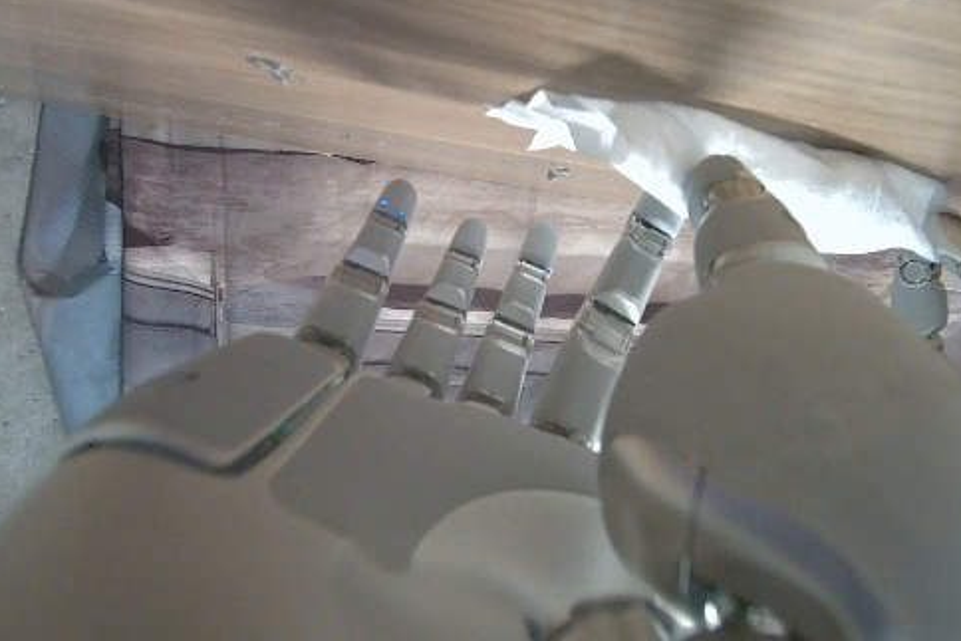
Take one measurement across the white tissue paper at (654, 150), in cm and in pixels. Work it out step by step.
Real size ~ 17.2 cm
Endpoints: (495, 107), (922, 224)
Apparent size = sqrt((922 - 495)**2 + (224 - 107)**2) = 443 px
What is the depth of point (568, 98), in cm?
14.8
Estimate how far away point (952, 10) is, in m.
0.073
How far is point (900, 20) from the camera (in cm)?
7.8
